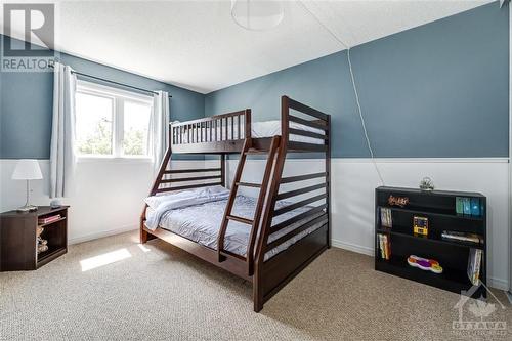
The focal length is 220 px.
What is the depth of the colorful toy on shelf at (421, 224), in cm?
231.8
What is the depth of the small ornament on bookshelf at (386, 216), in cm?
247.5
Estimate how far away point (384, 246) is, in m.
2.436
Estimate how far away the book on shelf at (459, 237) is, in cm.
207.4
